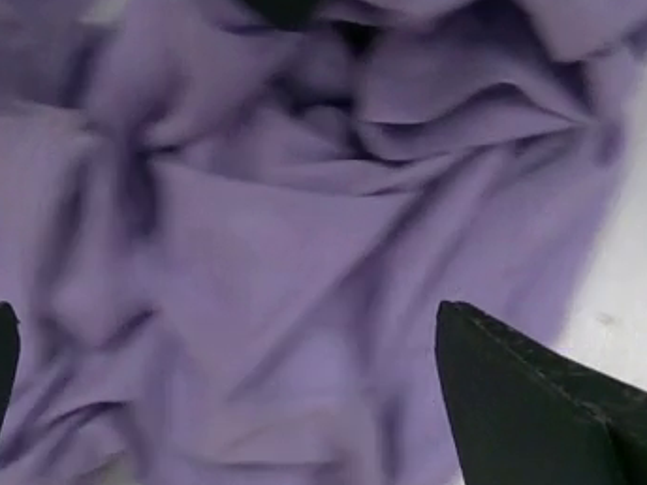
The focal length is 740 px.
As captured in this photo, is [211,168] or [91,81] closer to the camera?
[211,168]

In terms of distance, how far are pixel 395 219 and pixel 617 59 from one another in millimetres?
80

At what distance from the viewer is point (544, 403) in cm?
9.7

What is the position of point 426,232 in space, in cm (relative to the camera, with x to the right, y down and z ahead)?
(3.4, -0.4, 25.6)

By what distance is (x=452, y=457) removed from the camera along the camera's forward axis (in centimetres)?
25.6

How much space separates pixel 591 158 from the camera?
0.25 m

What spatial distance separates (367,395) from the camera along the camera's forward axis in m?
0.26

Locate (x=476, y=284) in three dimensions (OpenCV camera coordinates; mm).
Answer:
(51, 14, 257)

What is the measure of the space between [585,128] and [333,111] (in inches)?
3.21

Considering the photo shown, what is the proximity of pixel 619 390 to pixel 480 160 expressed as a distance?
156 millimetres

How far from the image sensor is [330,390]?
25.6 cm

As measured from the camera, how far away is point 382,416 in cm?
26.3

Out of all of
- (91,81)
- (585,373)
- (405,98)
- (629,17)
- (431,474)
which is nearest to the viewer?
(585,373)

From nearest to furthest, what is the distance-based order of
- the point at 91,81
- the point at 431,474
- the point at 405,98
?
1. the point at 405,98
2. the point at 431,474
3. the point at 91,81

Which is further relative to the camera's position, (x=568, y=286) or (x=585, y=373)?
(x=568, y=286)

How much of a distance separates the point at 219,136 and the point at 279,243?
1.97 inches

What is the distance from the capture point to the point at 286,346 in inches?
9.98

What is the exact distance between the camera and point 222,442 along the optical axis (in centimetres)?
25.8

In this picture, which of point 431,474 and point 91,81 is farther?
point 91,81

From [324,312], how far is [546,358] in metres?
0.15

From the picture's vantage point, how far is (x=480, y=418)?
123 millimetres

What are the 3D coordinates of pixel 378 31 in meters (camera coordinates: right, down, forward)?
(0.017, -0.068, 0.240)

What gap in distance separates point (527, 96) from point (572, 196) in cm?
3.9
